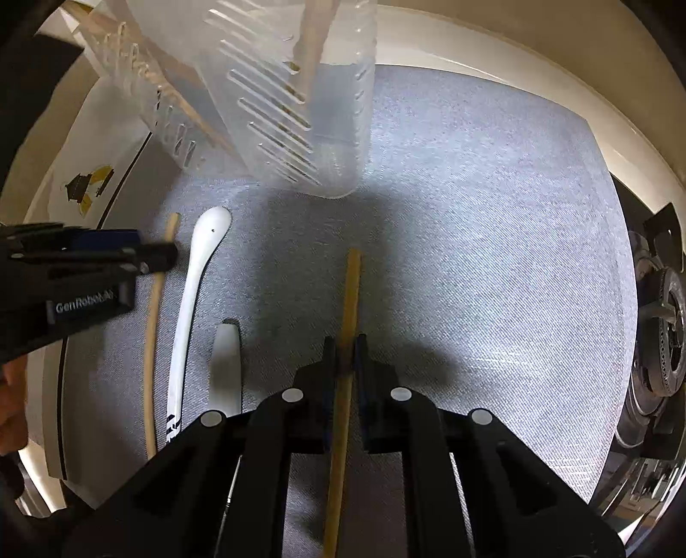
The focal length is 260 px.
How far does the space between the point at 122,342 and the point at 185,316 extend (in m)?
0.061

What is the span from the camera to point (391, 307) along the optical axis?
4.78 inches

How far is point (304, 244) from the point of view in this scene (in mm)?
136

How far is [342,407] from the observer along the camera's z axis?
11.0cm

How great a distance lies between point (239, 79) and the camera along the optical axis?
7.9 cm

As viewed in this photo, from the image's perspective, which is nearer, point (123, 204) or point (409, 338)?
point (409, 338)

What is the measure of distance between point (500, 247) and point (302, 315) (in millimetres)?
107

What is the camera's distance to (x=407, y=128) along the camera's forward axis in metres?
0.152

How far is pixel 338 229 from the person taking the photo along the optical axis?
0.137 m

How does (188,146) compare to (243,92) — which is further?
(188,146)

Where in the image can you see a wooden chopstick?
[348, 309]

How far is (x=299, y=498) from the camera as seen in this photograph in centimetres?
9.6

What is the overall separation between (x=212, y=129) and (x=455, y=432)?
0.562ft

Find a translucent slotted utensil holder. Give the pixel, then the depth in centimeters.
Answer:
(292, 99), 8.8 centimeters

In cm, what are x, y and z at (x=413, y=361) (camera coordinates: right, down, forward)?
(3.3, 3.5, 11.2)

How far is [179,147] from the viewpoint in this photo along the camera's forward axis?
0.130 meters

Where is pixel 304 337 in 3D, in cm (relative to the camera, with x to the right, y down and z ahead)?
(-1.8, 2.6, 12.2)

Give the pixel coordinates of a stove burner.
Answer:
[665, 335]

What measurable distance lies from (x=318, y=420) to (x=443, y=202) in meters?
0.123

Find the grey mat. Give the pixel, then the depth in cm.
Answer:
(472, 258), 12.1 cm

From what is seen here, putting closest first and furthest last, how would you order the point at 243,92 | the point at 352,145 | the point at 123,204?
the point at 243,92
the point at 352,145
the point at 123,204
